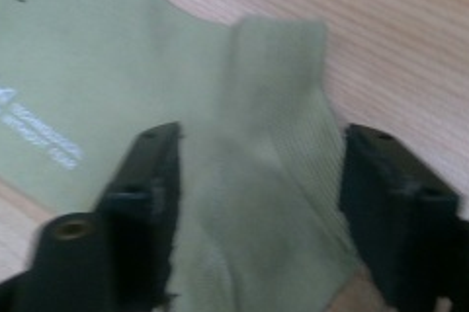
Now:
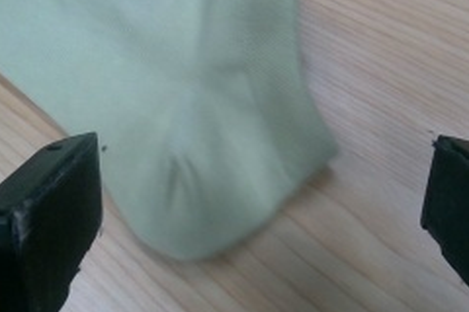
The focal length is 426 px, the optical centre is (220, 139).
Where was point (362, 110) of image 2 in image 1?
hidden
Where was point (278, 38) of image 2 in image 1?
moved
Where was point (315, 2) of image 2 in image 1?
[367, 51]
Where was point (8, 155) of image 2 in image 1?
[3, 257]
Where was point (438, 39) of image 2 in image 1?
out of view
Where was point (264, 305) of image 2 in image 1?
out of view
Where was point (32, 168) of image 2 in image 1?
on the gripper
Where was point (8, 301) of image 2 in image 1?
on the gripper
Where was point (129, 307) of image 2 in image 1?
out of view
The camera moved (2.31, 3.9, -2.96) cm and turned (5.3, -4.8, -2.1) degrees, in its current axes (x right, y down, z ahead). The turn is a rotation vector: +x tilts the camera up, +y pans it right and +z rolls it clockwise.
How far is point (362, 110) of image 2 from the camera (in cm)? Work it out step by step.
Same point in image 1: hidden, so can't triangulate
Estimated depth ≈ 14.7 cm
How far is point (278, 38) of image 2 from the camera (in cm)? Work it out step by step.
Same point in image 1: it moved, so can't triangulate
Estimated depth ≈ 13.5 cm
